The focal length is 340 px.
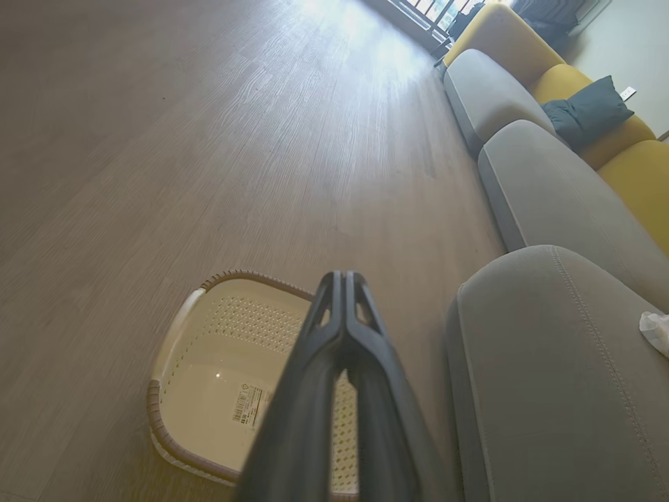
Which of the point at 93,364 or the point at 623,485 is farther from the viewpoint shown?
the point at 93,364

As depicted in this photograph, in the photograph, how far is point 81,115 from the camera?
0.685 m

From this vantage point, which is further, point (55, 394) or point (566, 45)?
point (566, 45)

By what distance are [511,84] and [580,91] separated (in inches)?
15.27

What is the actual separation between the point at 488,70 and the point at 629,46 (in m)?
1.108

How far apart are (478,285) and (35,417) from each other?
2.418ft

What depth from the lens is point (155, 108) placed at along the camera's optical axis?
80.5 cm

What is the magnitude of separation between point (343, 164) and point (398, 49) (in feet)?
6.557

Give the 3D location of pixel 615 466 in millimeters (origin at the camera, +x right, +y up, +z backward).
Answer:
(335, -259, -382)

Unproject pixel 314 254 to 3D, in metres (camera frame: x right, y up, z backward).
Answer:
(-0.045, -0.008, -0.781)

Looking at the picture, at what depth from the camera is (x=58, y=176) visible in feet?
1.923

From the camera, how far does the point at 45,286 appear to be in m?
0.480

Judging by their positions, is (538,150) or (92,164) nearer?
(92,164)

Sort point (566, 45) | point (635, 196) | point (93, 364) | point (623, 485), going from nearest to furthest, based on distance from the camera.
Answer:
point (623, 485)
point (93, 364)
point (635, 196)
point (566, 45)

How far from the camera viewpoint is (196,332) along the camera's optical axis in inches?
19.41

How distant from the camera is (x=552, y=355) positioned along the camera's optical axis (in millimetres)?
513

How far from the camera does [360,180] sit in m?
1.083

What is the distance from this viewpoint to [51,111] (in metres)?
0.655

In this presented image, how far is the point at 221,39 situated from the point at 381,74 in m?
1.019

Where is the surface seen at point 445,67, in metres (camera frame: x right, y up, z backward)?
(0.877, 1.456, -2.611)

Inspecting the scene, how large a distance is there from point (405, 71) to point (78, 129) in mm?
2070

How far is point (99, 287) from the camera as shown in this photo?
1.689 ft

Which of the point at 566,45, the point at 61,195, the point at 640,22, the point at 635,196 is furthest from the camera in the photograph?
the point at 566,45
